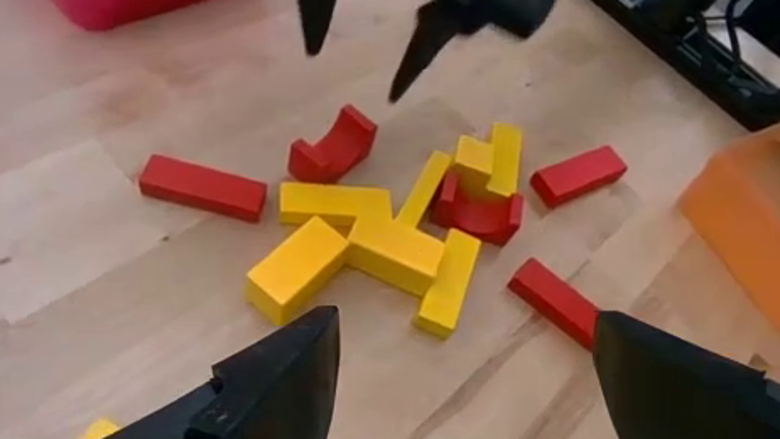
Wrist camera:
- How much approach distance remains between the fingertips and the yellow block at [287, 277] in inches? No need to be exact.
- 8 in
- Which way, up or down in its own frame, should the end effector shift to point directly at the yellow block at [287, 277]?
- Down
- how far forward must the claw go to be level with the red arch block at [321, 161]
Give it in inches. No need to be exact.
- 11 in
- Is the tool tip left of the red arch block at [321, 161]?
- No
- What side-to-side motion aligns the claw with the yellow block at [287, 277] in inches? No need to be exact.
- Left by 3 in
